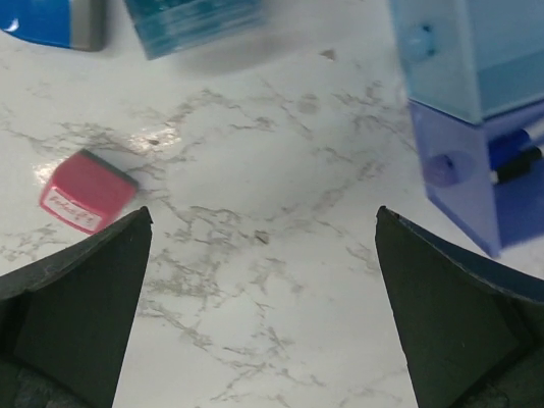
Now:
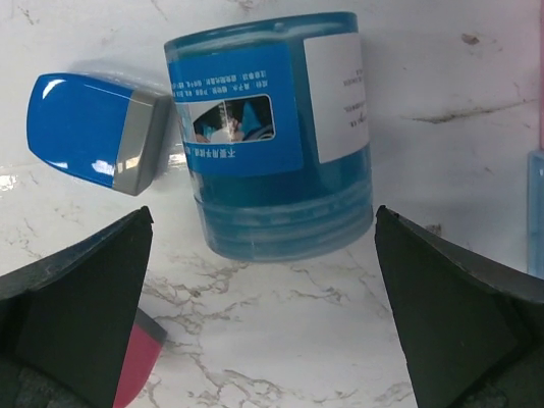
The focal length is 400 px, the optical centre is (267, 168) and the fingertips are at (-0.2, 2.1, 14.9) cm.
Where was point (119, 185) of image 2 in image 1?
[76, 44]
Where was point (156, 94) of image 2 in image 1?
out of view
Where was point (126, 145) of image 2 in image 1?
[75, 9]
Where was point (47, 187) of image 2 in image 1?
[16, 70]
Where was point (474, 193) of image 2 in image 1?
[350, 18]
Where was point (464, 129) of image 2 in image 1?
out of view
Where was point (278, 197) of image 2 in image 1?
out of view
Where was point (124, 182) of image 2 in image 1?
[80, 40]
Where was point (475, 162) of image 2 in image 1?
out of view
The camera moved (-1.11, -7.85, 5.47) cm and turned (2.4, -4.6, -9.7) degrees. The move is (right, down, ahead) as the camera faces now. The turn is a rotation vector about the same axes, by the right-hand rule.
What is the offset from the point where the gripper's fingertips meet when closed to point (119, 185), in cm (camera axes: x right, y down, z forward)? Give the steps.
Match in image 1: (76, 44)
Lens distortion: small
Without the rotation = (76, 44) rotated by (-2.4, 4.6, 9.7) degrees = (137, 39)
Shift in y = 39 - 185 = -146 px
Pixels from centre = 39 - 168 = -129 px
Depth = (focal length × move down - pixels from centre × move ahead) / shift = (400 × (-7.85) - (-129) × 5.47) / (-146) = (-3140 - (-705.63)) / (-146) = -2434.37 / (-146) = 16.7 cm
Right of the camera = (x - centre x) × depth / focal length = (119 - 267) × 16.7 / 400 = -6.2 cm
Down from the camera = (y - centre y) × depth / focal length = (185 - 168) × 16.7 / 400 = 0.7 cm
From the fingertips = (right, down, depth) - fingertips = (-6.2, 0.7, 16.7) - (-0.2, 2.1, 14.9) = (-6.0, -1.4, 1.8) cm
If I closed now, would that point be between the fingertips? no
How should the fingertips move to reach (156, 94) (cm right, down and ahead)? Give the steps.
Match in image 1: out of view, so can't triangulate
Depth ≈ 16.4 cm
Right of the camera = (x - centre x) × depth / focal length = (156 - 267) × 16.4 / 400 = -4.6 cm
Down from the camera = (y - centre y) × depth / focal length = (94 - 168) × 16.4 / 400 = -3.0 cm
From the fingertips = (right, down, depth) - fingertips = (-4.6, -3.0, 16.4) - (-0.2, 2.1, 14.9) = (-4.4, -5.1, 1.5) cm
If I closed now, would that point be between the fingertips? no
